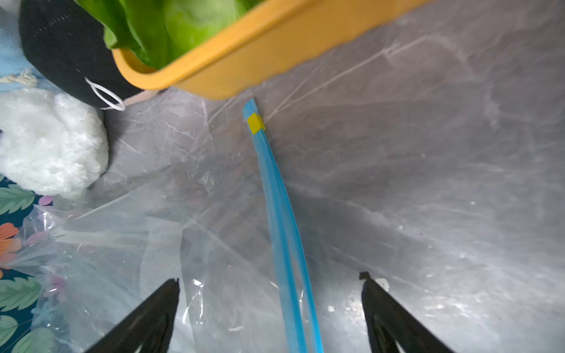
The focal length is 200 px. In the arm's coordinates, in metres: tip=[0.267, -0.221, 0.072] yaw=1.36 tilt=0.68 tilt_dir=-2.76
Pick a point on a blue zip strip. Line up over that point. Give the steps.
Blue zip strip: at (281, 214)
Spot straight below the gripper: (305, 255)
Error right in the image ~ -0.017 m
Error up in the image ~ 0.028 m
Image right, in the arm's axes = (cos(yaw), sin(yaw)) = (cos(1.36), sin(1.36)) = (0.209, 0.978)
Image up, in the arm's axes = (-sin(yaw), cos(yaw)) = (-0.978, 0.209)
Move = error right * image right + error up * image up = -0.017 * (0.209, 0.978) + 0.028 * (-0.978, 0.209) = (-0.031, -0.011) m
New position = tip + move = (0.267, -0.221) + (-0.031, -0.011) = (0.236, -0.232) m
Length of the move = sqrt((-0.031)**2 + (-0.011)**2) = 0.033 m
Lined up to begin with (within 0.02 m)? 0.033 >= 0.02, so no
